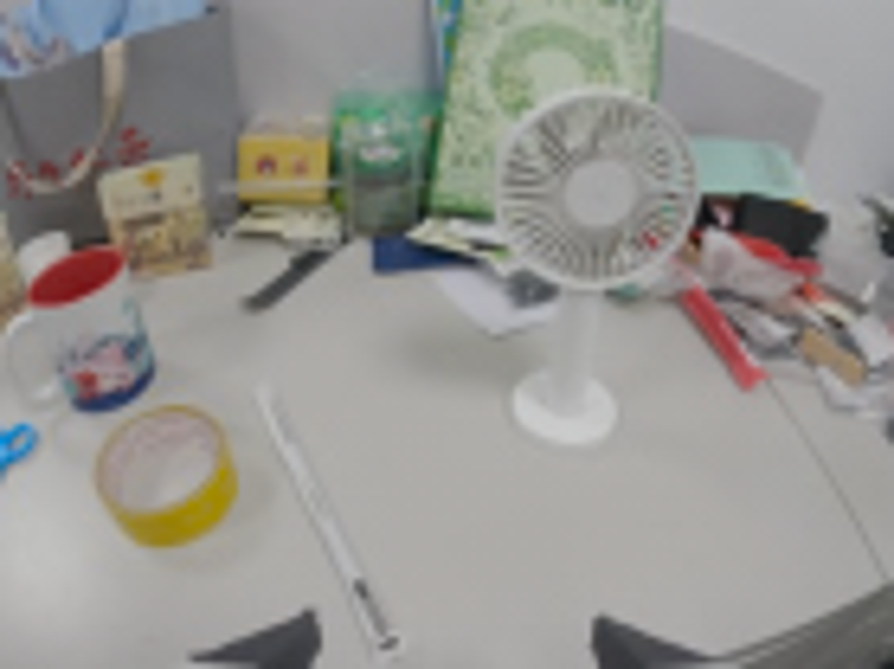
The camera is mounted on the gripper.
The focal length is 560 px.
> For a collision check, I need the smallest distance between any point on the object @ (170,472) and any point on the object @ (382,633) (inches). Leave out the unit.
1.1
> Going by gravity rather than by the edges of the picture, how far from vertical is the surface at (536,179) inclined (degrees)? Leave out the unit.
1
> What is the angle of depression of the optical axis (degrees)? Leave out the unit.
36
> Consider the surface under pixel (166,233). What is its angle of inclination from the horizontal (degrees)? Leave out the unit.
87
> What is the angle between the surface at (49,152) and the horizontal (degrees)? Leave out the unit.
85
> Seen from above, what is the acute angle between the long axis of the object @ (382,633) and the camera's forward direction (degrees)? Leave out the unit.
30
